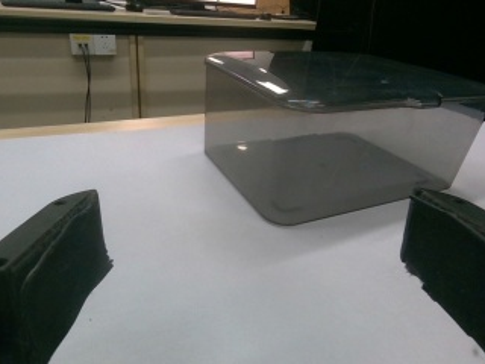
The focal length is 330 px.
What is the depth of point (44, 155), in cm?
34.0
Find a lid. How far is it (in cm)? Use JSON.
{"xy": [312, 81], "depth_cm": 25.4}
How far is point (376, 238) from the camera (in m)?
0.257
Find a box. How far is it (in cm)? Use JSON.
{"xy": [338, 129], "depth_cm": 22.8}
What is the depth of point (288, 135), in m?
0.226
